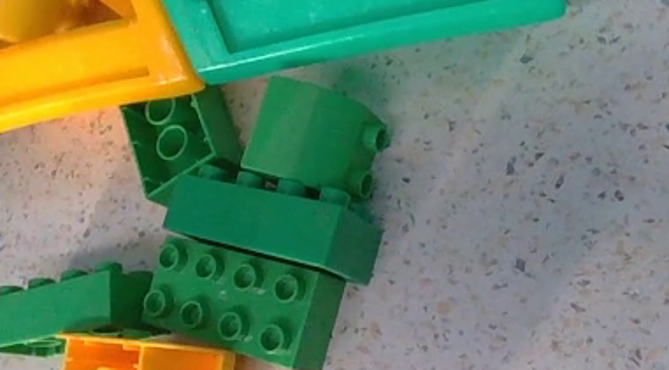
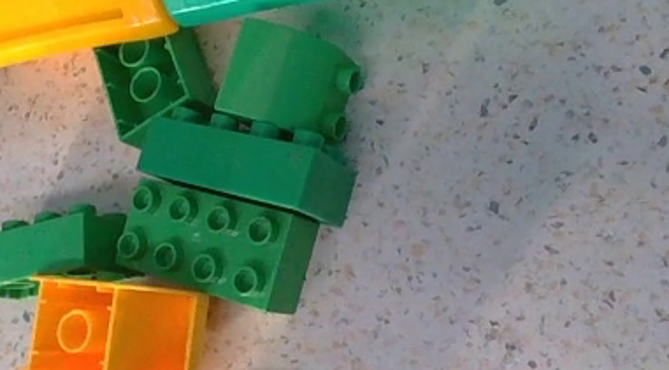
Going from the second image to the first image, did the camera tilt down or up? up
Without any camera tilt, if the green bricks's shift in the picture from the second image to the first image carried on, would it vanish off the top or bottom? bottom
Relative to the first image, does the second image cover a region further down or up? down
